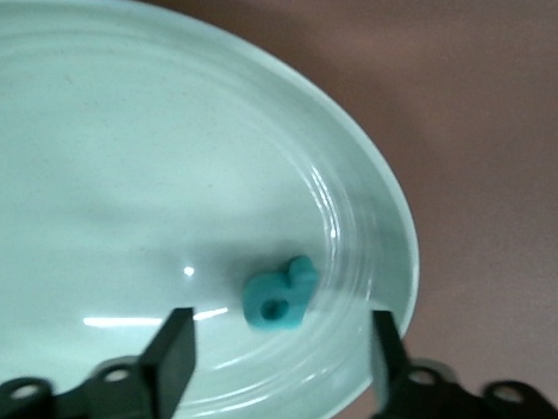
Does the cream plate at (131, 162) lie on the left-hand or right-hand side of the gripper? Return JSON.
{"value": "left"}
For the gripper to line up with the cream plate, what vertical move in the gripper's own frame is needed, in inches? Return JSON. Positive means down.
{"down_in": -2.5}
